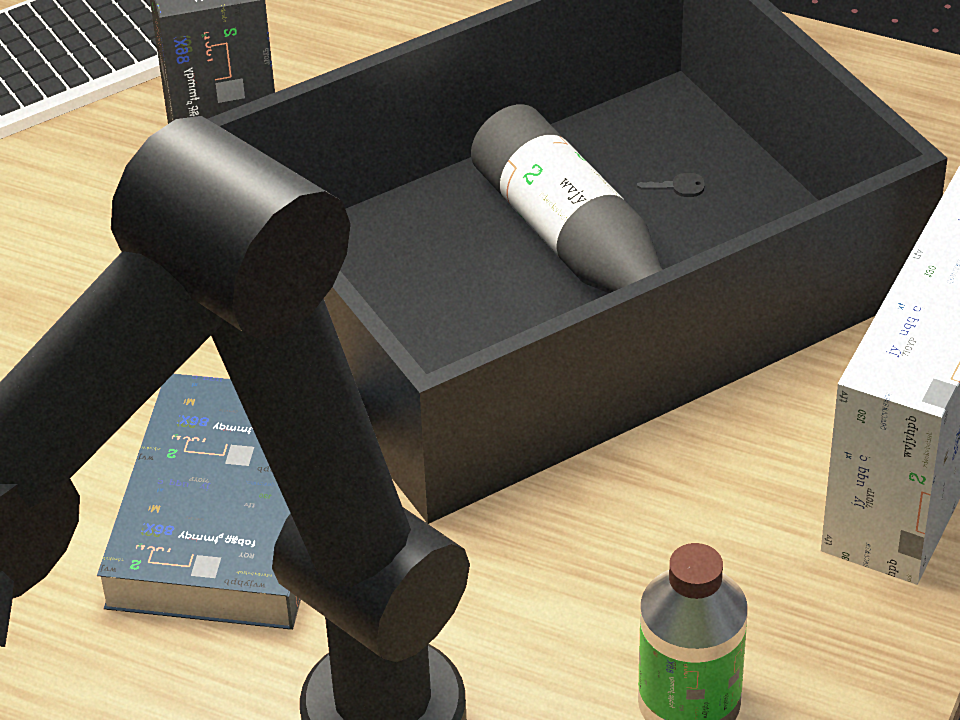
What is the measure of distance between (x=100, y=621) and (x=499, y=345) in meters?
0.299

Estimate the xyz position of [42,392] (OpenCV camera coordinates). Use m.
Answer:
(-0.204, 0.015, 1.198)

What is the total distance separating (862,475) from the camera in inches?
60.66

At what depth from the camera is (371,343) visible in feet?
5.213

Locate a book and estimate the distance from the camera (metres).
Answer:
[199, 516], 1.596 metres

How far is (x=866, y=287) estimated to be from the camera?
1.726m

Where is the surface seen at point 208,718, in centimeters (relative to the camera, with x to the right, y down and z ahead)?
(-16.1, 21.3, 152.7)

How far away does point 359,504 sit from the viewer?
1315 millimetres

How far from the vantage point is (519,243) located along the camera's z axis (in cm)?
180.9

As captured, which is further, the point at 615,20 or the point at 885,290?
the point at 615,20

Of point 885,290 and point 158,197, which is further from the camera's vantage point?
point 885,290

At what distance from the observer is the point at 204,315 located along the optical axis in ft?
3.821

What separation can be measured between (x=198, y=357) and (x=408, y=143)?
0.226 m

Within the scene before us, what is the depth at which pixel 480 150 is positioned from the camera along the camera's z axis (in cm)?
181.9

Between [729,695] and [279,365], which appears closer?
[279,365]

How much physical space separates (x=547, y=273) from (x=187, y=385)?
0.896 ft

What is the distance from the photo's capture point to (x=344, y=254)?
1.172 m

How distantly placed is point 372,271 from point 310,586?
44.1 cm
